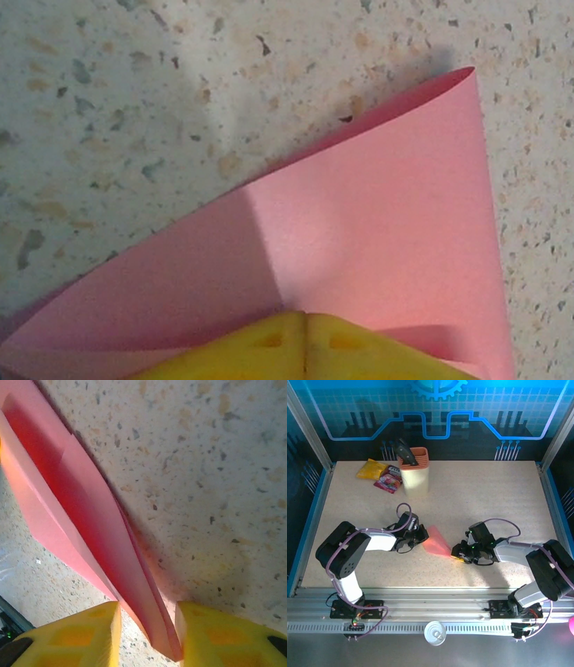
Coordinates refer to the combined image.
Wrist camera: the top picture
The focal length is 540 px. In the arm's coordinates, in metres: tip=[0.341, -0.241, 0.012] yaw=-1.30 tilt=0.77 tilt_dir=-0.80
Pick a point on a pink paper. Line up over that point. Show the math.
Pink paper: at (381, 216)
Going straight down, the gripper lands at: (295, 339)
Error right in the image ≈ 0.019 m
Error up in the image ≈ 0.020 m
Image right, in the arm's axes = (cos(yaw), sin(yaw)) = (cos(-1.30), sin(-1.30)) = (0.267, -0.964)
Image up, in the arm's axes = (-sin(yaw), cos(yaw)) = (0.964, 0.267)
Move = error right × image right + error up × image up = 0.019 × (0.267, -0.964) + 0.020 × (0.964, 0.267) = (0.024, -0.013) m
Target = tip + move = (0.341, -0.241) + (0.024, -0.013) = (0.365, -0.254) m
Distance to move = √(0.024² + (-0.013)²) = 0.027 m
Lined up to begin with (within 0.02 m)? 0.027 ≥ 0.02, so no
